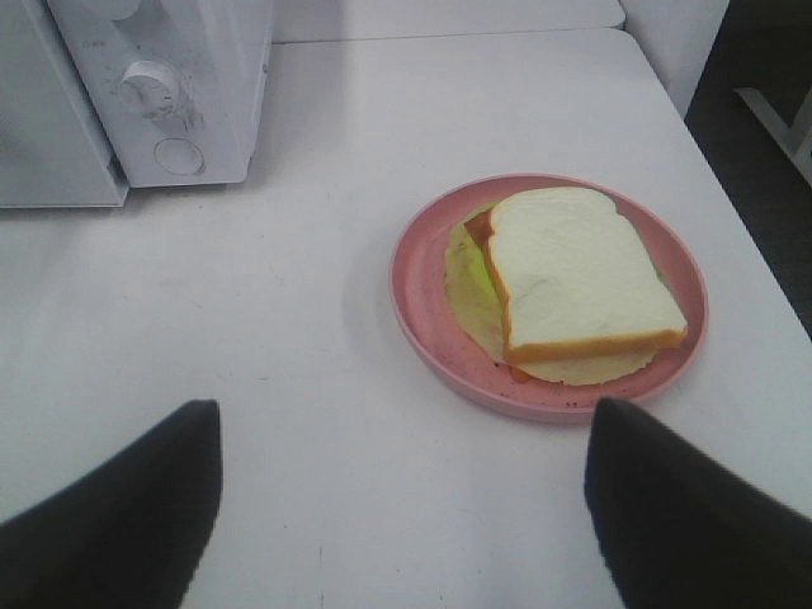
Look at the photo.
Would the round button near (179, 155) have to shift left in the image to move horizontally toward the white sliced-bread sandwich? No.
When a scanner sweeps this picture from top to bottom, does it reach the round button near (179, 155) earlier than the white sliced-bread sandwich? Yes.
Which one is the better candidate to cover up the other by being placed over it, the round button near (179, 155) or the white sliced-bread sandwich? The white sliced-bread sandwich.
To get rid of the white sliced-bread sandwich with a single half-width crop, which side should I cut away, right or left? Right.
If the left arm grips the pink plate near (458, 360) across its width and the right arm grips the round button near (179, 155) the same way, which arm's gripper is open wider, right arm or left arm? Left arm.
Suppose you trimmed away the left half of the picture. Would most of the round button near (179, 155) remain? No.
